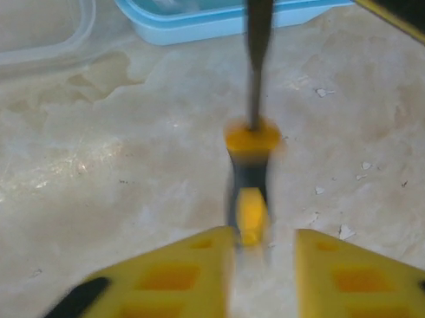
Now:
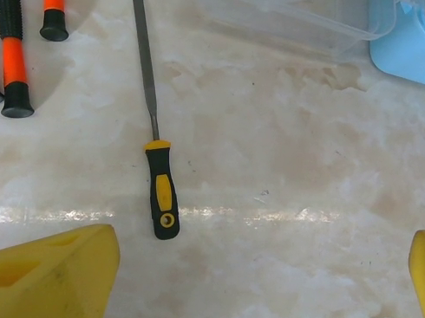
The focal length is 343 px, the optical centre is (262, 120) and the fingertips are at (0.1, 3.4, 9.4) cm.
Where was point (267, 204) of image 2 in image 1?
[45, 284]
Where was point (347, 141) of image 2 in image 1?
[133, 161]
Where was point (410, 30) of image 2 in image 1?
[124, 14]
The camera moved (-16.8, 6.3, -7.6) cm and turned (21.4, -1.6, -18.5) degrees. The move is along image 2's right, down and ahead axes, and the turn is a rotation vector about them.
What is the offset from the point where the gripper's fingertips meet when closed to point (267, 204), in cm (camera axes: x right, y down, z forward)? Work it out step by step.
Same point in image 1: (45, 284)
Lens distortion: small
Without the rotation = (45, 284) rotated by (-21.4, 1.6, 18.5) degrees = (-67, 368)
Parallax in x = -67 − 267 = -334 px
Pixels from centre = -67 − 262 = -329 px
Depth = (focal length × move right − pixels from centre × move ahead) / parallax = (343 × (-16.8) − (-329) × (-7.6)) / (-334) = (-5762.4 − 2500.4) / (-334) = -8262.8 / (-334) = 24.7 cm
Right of the camera = (x − centre x) × depth / focal length = (267 − 262) × 24.7 / 343 = 0.4 cm
Down from the camera = (y − centre y) × depth / focal length = (204 − 120) × 24.7 / 343 = 6.0 cm
Offset = (right, down, depth) − fingertips = (0.4, 6.0, 24.7) − (0.1, 3.4, 9.4) = (0.3, 2.6, 15.3) cm
Is that point where the fingertips would close? no
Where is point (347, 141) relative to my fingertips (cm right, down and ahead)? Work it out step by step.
Same point in image 1: (133, 161)
Lens distortion: small
Without the rotation = (133, 161) rotated by (-21.4, 1.6, 18.5) degrees = (103, 252)
Parallax in x = 103 − 347 = -244 px
Pixels from centre = 103 − 262 = -159 px
Depth = (focal length × move right − pixels from centre × move ahead) / parallax = (343 × (-16.8) − (-159) × (-7.6)) / (-244) = (-5762.4 − 1208.4) / (-244) = -6970.8 / (-244) = 28.6 cm
Right of the camera = (x − centre x) × depth / focal length = (347 − 262) × 28.6 / 343 = 7.1 cm
Down from the camera = (y − centre y) × depth / focal length = (141 − 120) × 28.6 / 343 = 1.8 cm
Offset = (right, down, depth) − fingertips = (7.1, 1.8, 28.6) − (0.1, 3.4, 9.4) = (7.0, -1.6, 19.2) cm
Is that point where the fingertips would close? no
